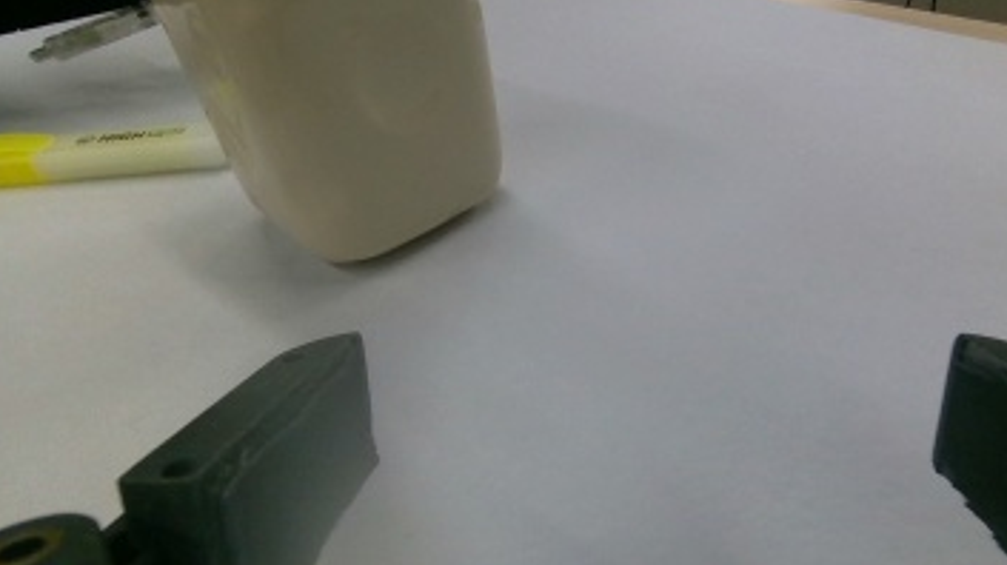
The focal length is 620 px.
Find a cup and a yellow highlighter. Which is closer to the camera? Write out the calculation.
Cup: at (338, 67), depth ≈ 16.9 cm
Yellow highlighter: at (35, 158), depth ≈ 25.9 cm
Depths: 16.9 < 25.9
Closer: cup
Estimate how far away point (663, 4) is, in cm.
41.3
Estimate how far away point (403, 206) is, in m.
0.206
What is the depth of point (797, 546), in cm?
13.6
